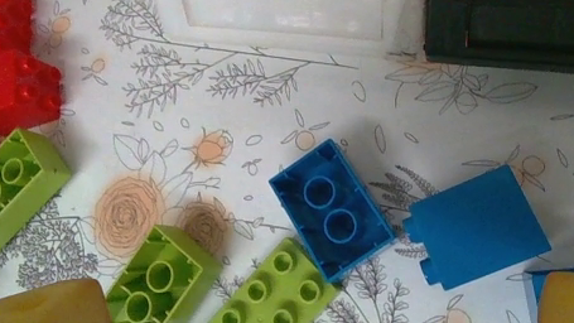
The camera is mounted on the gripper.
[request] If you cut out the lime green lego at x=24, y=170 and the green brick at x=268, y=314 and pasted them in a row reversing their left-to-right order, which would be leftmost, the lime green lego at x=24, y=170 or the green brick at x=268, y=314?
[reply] The green brick
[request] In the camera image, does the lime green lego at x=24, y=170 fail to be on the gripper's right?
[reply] Yes
